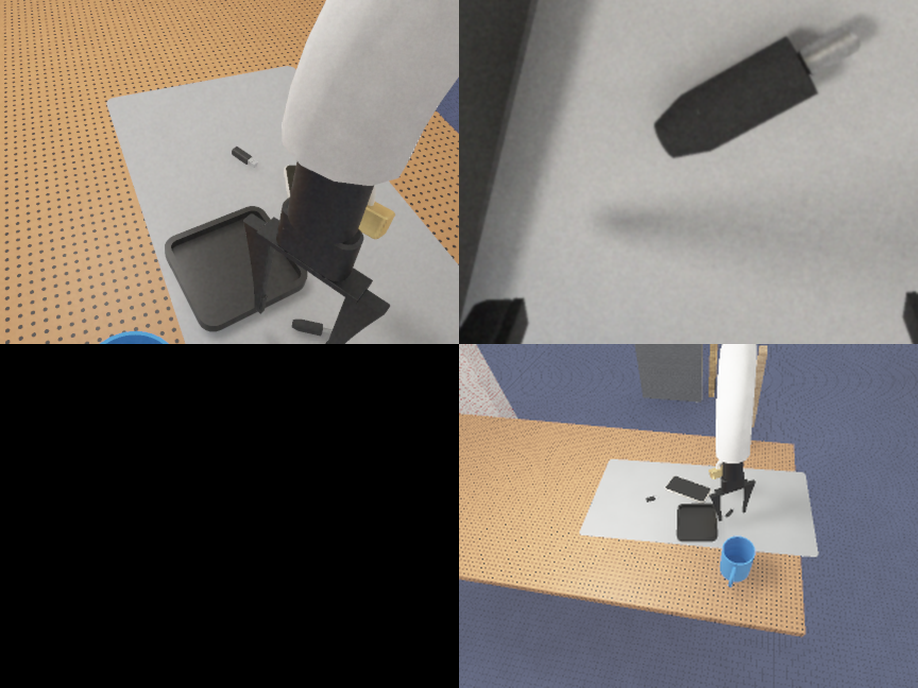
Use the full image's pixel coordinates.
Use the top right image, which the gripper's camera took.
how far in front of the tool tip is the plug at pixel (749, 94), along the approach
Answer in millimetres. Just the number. 16
